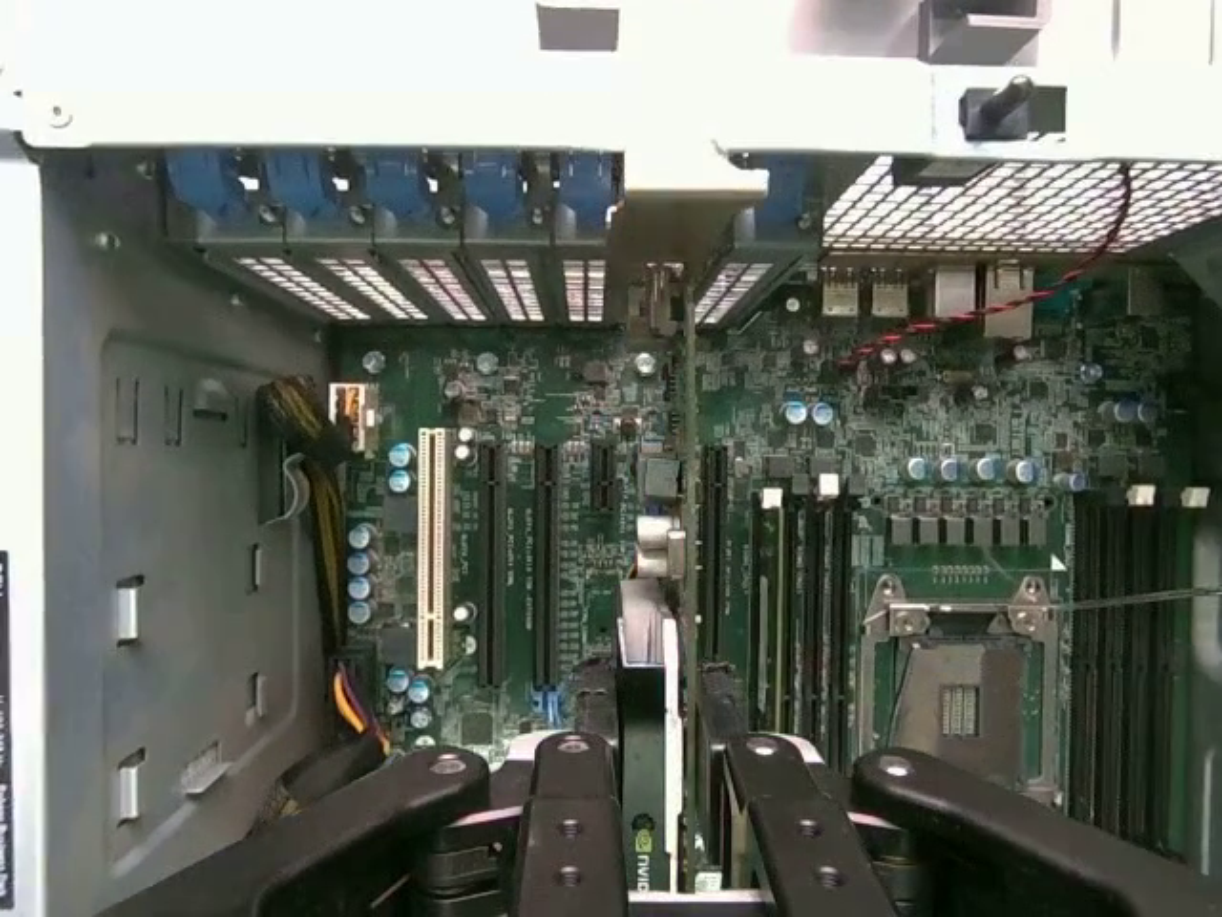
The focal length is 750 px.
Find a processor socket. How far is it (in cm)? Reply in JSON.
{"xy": [955, 690], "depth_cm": 28.2}
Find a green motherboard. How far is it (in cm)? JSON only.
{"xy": [898, 409], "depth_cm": 28.2}
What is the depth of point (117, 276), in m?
0.154
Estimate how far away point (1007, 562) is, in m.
0.284
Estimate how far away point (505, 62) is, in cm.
12.8
